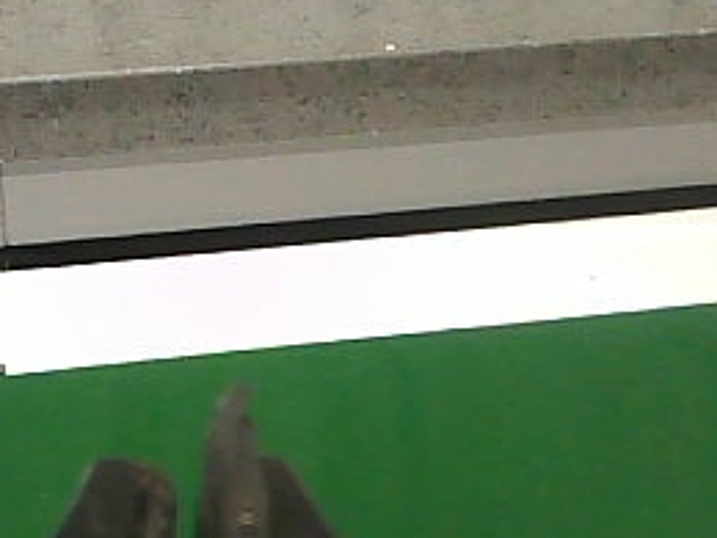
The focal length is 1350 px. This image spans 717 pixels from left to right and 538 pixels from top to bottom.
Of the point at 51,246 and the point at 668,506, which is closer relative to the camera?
the point at 668,506

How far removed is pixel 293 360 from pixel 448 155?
0.708 ft

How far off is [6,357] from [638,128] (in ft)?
1.02

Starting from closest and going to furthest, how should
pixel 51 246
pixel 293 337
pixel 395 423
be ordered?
1. pixel 395 423
2. pixel 293 337
3. pixel 51 246

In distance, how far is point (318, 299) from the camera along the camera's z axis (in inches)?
23.52

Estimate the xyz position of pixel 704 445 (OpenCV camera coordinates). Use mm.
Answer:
(99, 51, 411)

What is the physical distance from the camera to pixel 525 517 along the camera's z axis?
381 millimetres

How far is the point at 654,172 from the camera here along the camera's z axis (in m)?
0.67

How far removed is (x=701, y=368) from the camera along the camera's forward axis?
445mm

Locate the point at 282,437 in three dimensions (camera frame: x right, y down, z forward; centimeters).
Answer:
(-2.3, 5.1, 40.7)

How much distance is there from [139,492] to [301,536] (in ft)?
0.05

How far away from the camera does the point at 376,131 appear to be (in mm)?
614

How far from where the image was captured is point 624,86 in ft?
2.08

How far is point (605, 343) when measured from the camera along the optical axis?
456mm

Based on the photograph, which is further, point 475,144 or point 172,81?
point 475,144

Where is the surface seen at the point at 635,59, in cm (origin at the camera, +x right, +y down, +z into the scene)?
(12.3, -9.4, 62.6)

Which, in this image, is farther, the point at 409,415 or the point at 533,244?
the point at 533,244

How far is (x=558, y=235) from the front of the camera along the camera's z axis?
25.70 inches

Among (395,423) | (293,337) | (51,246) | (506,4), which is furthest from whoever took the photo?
(506,4)

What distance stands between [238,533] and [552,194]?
574mm

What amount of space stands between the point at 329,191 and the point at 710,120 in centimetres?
18.1

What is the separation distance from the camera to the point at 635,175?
666 millimetres

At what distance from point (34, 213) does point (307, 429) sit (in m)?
0.24
